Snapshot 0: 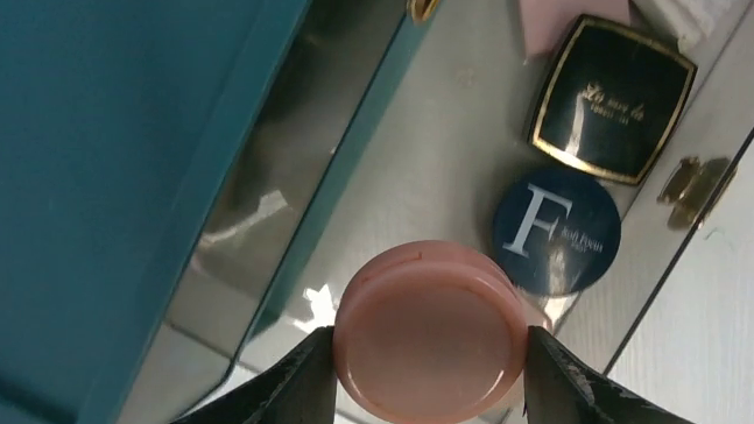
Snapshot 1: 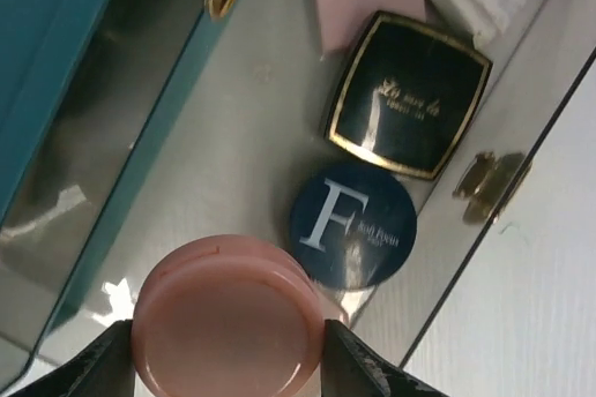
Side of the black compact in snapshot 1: right.
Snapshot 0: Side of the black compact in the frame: right.
